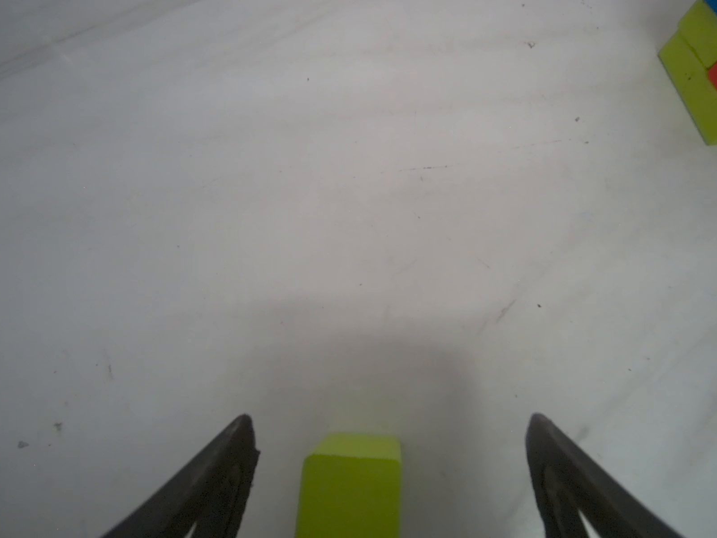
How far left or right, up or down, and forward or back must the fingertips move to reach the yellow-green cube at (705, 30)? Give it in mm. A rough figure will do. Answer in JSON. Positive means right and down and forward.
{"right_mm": 156, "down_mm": -115, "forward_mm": 116}

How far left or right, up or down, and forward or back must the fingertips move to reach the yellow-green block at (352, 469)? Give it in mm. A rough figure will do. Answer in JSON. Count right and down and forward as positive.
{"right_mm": -11, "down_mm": 5, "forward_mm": -7}

